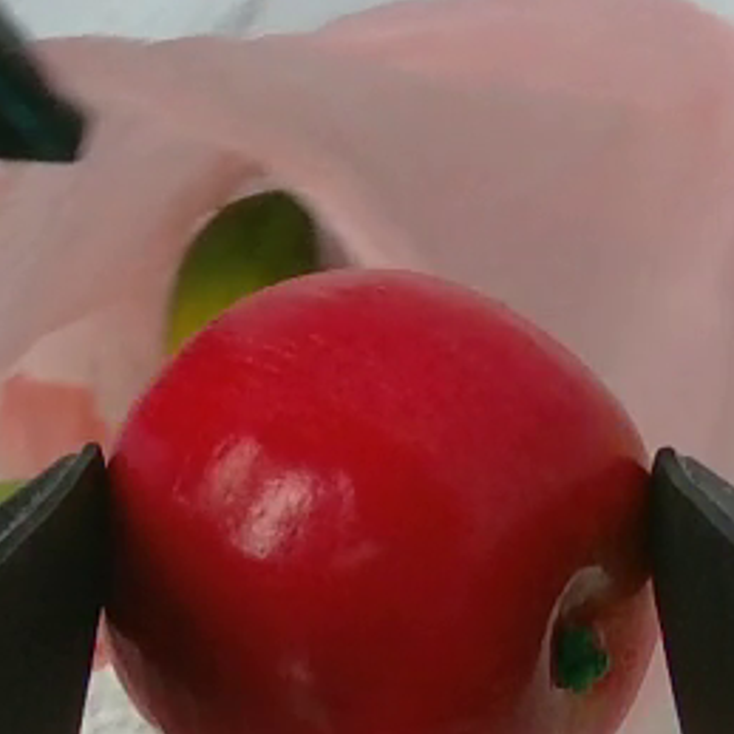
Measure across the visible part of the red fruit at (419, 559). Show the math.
Actual span ≈ 6.7 cm
Opposite edges: (120, 559), (644, 559)
Span in the image = 644 - 120 = 524 px
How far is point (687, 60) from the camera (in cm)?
34.3
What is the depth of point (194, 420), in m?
0.137
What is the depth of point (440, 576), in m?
0.125
